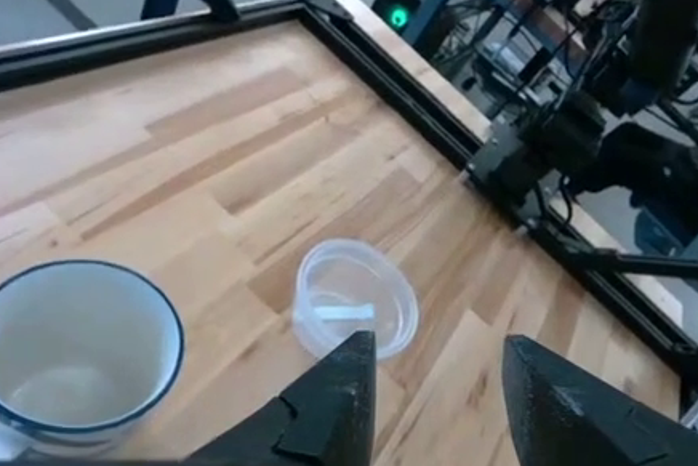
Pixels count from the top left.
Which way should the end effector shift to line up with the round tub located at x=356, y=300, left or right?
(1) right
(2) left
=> (2)
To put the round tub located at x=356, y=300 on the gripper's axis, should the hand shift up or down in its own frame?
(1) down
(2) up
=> (1)
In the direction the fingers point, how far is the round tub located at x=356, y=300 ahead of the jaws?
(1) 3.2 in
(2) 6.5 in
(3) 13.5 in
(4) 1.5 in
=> (3)
